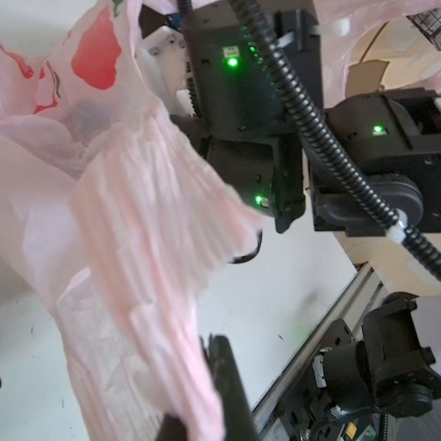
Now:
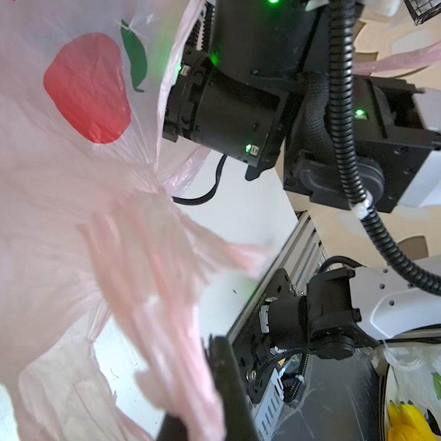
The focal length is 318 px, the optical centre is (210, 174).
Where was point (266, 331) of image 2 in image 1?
[322, 385]
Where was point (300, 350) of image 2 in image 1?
[369, 410]
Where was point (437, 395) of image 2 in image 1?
out of view
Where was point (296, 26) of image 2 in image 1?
moved
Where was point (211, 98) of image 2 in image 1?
moved
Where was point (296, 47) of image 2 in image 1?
moved
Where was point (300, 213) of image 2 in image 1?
[360, 265]
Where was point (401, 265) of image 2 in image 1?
moved
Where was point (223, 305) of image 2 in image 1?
[268, 353]
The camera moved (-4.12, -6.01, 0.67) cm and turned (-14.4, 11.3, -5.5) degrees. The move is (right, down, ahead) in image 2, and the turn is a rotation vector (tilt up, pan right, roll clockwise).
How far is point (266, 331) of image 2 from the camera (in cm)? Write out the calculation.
In image 1: (322, 385)
Lens distortion: small, but non-square pixels can throw off triangulation
Estimated depth ≈ 43.2 cm
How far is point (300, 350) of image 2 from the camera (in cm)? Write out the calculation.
In image 1: (369, 410)
Lens distortion: small, but non-square pixels can throw off triangulation
Estimated depth ≈ 41.8 cm
